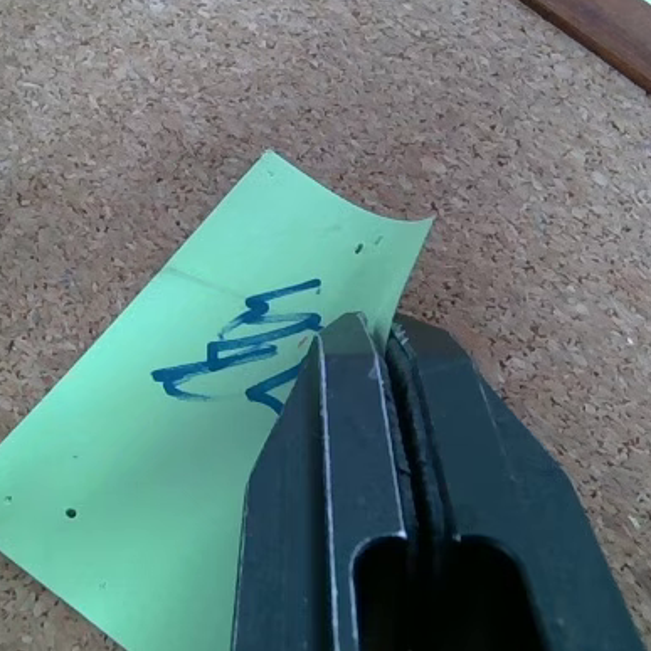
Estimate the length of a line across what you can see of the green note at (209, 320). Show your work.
True size ≈ 8.0 cm
Edge pixels: (78, 611), (282, 160)
Size in the image = sqrt((282 - 78)^2 + (611 - 160)^2) = 495 px
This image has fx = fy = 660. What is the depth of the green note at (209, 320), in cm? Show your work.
Depth = focal length * true size / size in the image = 660 * 8.0 / 495 = 10.7 cm
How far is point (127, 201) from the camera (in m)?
0.12
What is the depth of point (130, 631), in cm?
8.8
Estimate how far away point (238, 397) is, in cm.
10.0
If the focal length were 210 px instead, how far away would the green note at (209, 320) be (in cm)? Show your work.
Depth = focal length * true size / size in the image = 210 * 8.0 / 495 = 3.4 cm
